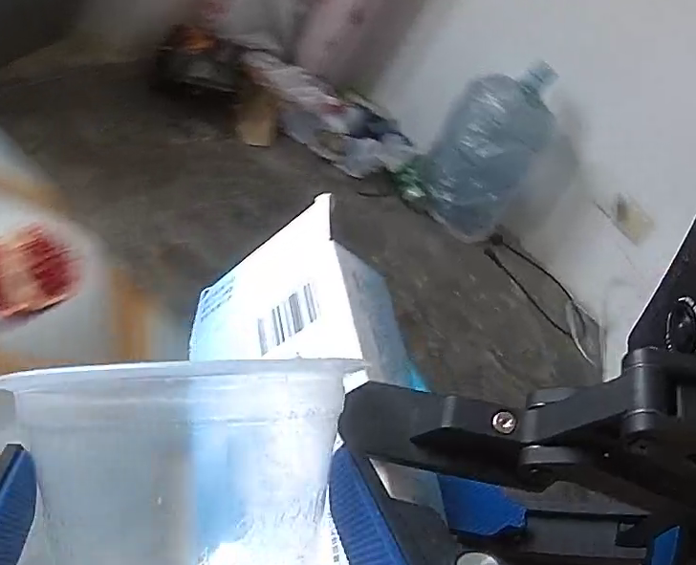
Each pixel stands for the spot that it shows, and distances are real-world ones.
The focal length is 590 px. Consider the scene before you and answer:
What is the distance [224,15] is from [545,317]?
112.8 cm

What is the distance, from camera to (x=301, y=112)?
1.39 meters

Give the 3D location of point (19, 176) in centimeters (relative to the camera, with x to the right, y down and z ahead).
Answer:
(-17.1, -6.0, 27.5)

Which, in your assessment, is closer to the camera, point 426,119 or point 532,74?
point 532,74

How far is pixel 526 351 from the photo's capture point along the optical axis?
134.7cm

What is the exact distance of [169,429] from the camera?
3.60 inches

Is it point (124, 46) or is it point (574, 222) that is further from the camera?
point (574, 222)

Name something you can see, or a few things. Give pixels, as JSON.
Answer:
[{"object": "clear plastic cup", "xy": [183, 467]}, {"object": "water jug", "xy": [498, 152]}]

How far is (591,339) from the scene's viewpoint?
1.59 metres

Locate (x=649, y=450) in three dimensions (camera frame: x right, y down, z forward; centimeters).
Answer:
(7.0, 3.5, 11.7)

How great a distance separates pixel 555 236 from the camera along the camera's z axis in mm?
1655

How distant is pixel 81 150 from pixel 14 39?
354 millimetres

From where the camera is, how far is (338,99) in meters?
1.48

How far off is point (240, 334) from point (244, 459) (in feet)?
0.34

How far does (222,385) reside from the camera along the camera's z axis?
9.3 cm

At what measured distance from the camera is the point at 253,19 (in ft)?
4.72

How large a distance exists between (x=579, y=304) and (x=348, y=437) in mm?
1698

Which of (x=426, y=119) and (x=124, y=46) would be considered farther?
(x=426, y=119)
